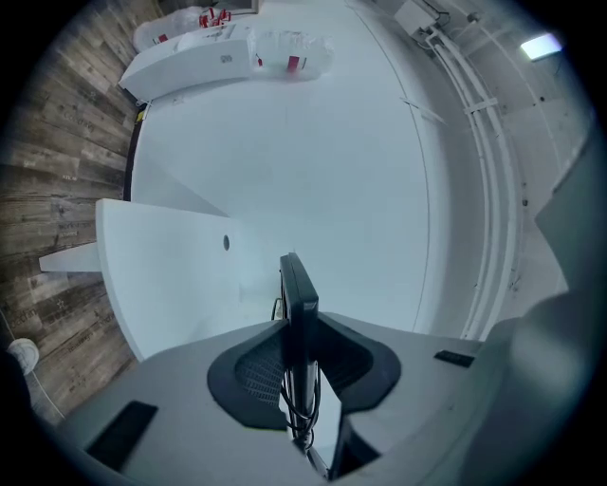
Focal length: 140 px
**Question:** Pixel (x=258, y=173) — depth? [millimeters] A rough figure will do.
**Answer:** Around 693 mm.

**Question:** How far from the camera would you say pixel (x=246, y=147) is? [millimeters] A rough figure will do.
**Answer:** Around 663 mm.

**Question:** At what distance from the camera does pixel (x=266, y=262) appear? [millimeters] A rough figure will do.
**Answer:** Around 751 mm.

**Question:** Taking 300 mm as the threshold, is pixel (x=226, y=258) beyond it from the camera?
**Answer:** Yes.

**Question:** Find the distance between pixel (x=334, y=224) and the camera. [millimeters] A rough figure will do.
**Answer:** Around 806 mm.

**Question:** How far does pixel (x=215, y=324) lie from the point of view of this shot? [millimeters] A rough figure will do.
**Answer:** Around 398 mm.

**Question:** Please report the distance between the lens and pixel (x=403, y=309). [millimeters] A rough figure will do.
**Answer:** Around 1014 mm.

